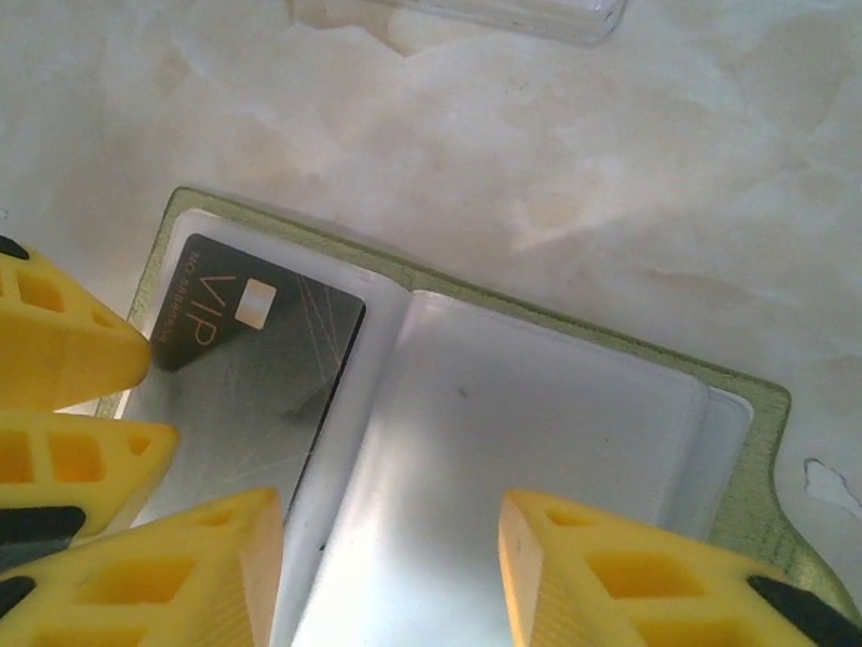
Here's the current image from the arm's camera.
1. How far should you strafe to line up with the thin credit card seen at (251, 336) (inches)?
1.3 in to the left
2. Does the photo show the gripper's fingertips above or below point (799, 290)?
below
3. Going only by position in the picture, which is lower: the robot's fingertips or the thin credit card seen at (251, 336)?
the robot's fingertips
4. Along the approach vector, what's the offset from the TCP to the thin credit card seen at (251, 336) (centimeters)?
5.6 cm
